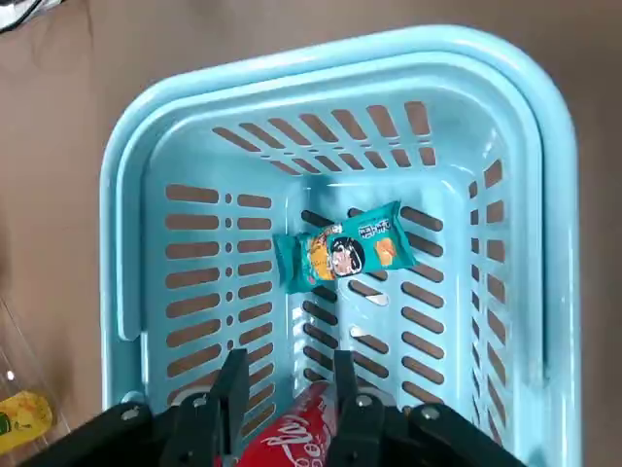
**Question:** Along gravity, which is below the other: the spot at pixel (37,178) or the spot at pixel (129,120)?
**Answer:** The spot at pixel (37,178).

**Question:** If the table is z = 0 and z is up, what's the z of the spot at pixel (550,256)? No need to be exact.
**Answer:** About 18 centimetres.

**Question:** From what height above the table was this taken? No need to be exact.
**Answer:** About 34 centimetres.

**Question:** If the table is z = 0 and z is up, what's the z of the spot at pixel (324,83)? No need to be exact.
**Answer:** About 17 centimetres.

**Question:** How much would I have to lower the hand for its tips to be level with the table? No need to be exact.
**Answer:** About 20 centimetres.

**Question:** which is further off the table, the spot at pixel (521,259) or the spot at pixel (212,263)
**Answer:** The spot at pixel (521,259).

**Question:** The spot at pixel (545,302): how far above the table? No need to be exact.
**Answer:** About 18 centimetres.

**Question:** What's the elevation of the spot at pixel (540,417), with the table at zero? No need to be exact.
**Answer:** About 17 centimetres.

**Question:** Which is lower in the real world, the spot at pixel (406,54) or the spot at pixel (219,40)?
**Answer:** The spot at pixel (219,40).

